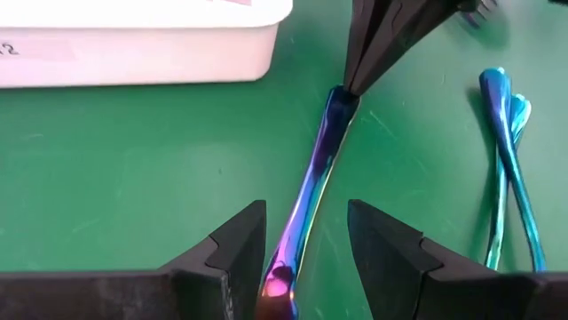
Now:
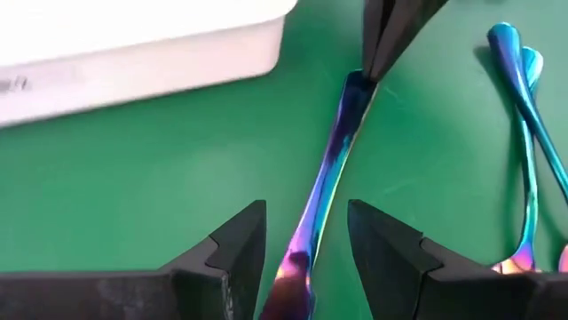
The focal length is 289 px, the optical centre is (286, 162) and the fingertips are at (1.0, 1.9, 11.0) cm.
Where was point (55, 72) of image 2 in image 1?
[45, 43]
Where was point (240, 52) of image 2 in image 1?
[232, 52]
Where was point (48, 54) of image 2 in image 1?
[39, 24]
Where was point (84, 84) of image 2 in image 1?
[75, 61]
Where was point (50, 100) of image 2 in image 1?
[39, 73]
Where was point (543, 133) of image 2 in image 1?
[519, 181]
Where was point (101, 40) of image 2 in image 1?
[96, 19]
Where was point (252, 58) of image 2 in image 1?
[244, 61]
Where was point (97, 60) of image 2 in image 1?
[89, 38]
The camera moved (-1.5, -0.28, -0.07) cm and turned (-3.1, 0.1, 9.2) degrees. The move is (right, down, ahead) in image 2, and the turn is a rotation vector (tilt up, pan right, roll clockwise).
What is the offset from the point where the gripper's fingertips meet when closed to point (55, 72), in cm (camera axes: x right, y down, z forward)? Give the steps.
In image 1: (45, 43)
Lens distortion: small
Without the rotation = (45, 43) rotated by (3.1, -0.1, -9.2) degrees = (22, 66)
Parallax in x = 22 - 55 = -33 px
Pixels from centre = 22 - 286 = -264 px
Depth = (focal length * move right - pixels from centre * move ahead) / parallax = (289 * (-1.5) - (-264) * (-0.07)) / (-33) = (-433.5 - 18.48) / (-33) = -451.98 / (-33) = 13.7 cm
Right of the camera ≈ -11.1 cm
Down from the camera ≈ -4.3 cm
From the fingertips = (right, down, depth) - fingertips = (-11.1, -4.3, 13.7) - (1.0, 1.9, 11.0) = (-12.1, -6.2, 2.7) cm
Between the fingers? no
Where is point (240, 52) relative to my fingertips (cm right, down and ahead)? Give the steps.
In image 1: (232, 52)
Lens distortion: small
Without the rotation = (232, 52) rotated by (3.1, -0.1, -9.2) degrees = (212, 44)
Parallax in x = 212 - 240 = -28 px
Pixels from centre = 212 - 286 = -74 px
Depth = (focal length * move right - pixels from centre * move ahead) / parallax = (289 * (-1.5) - (-74) * (-0.07)) / (-28) = (-433.5 - 5.18) / (-28) = -438.68 / (-28) = 15.7 cm
Right of the camera = (x - centre x) * depth / focal length = (240 - 286) * 15.7 / 289 = -2.5 cm
Down from the camera = (y - centre y) * depth / focal length = (52 - 162) * 15.7 / 289 = -6.0 cm
From the fingertips = (right, down, depth) - fingertips = (-2.5, -6.0, 15.7) - (1.0, 1.9, 11.0) = (-3.5, -7.9, 4.7) cm
Between the fingers? no
